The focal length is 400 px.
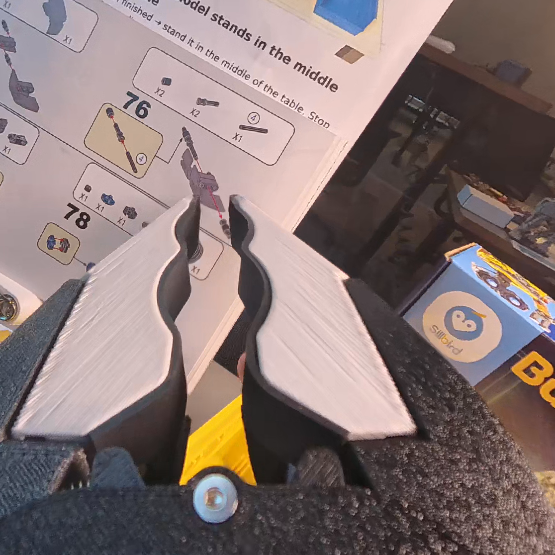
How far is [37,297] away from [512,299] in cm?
26.9

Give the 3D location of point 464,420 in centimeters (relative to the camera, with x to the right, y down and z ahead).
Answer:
(2.9, 2.3, 7.3)

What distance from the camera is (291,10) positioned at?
0.499ft

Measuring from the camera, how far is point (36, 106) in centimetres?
15.6

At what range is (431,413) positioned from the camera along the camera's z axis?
73 millimetres

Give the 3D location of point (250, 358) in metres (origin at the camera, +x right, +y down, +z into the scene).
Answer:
(-0.006, 0.015, 0.078)

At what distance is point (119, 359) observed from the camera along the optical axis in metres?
0.073

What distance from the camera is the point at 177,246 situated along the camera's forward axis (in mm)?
102

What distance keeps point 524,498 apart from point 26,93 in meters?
0.204

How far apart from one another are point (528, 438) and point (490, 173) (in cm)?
196.6

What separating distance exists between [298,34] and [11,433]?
0.529 feet

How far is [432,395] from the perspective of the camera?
0.249ft

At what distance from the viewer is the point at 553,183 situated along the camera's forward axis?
10.202 feet

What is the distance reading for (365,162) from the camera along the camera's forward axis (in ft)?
6.471

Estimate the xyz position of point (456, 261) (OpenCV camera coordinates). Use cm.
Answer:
(11.2, -1.3, 27.9)

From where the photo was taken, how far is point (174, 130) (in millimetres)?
157
